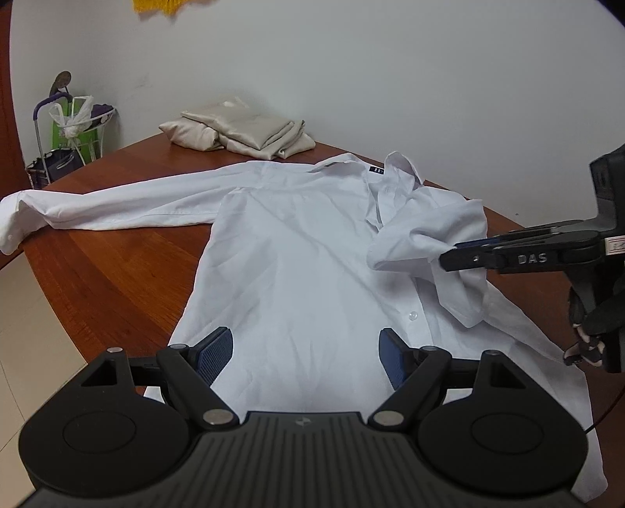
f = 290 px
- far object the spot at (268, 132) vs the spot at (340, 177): the spot at (268, 132)
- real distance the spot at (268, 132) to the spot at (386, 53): 13.3 in
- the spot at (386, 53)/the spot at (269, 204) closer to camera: the spot at (269, 204)
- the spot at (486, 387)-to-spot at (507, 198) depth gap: 19.6 in
